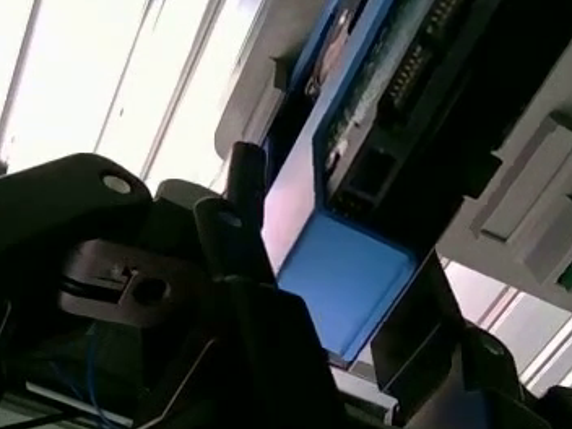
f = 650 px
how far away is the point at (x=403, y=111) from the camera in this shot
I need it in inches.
4.3

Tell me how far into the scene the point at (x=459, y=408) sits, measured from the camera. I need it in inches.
4.0

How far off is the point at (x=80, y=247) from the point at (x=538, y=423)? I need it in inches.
3.0

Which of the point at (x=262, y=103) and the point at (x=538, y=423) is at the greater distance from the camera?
point at (x=262, y=103)

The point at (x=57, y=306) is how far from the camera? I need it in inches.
4.0

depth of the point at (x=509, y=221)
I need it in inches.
10.8

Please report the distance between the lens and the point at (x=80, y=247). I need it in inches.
3.9

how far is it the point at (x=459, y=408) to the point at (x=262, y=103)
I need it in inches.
6.6

